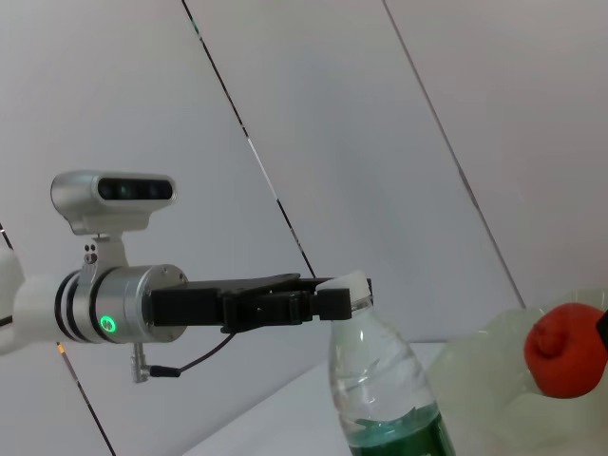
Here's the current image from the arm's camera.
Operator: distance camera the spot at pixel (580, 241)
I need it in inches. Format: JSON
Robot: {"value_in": 22.4}
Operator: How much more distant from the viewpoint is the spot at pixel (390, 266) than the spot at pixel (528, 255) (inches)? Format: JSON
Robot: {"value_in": 7.8}
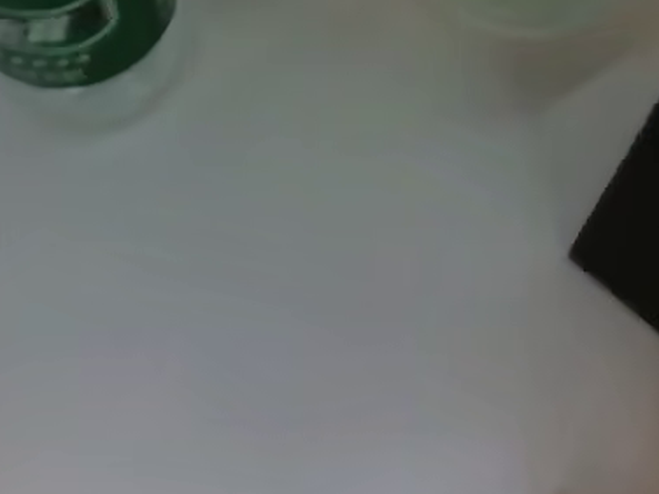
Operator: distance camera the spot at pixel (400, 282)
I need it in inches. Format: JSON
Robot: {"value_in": 11.6}
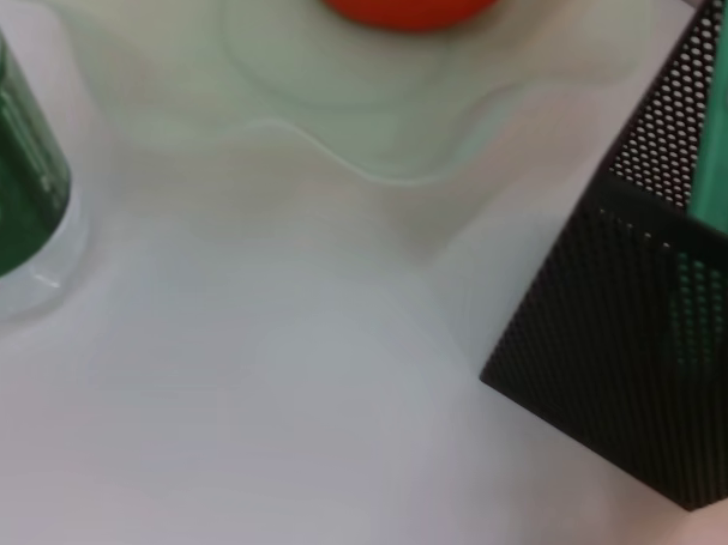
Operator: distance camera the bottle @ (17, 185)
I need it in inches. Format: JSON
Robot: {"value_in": 7.0}
